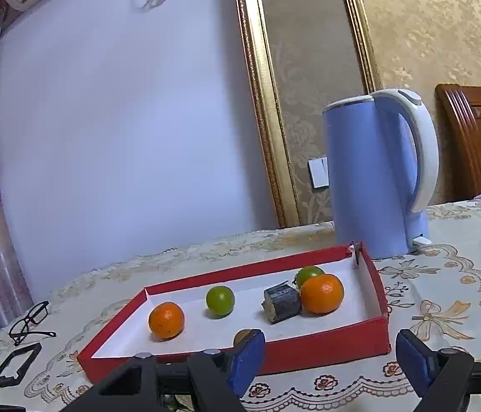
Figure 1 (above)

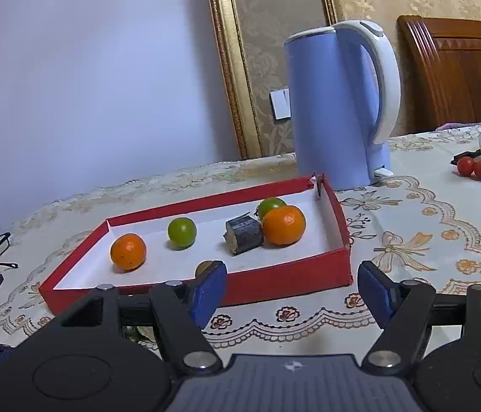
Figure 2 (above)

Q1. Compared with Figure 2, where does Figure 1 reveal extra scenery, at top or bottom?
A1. top

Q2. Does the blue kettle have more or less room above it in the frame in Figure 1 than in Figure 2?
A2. more

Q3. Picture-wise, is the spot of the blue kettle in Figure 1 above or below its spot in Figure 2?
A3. below

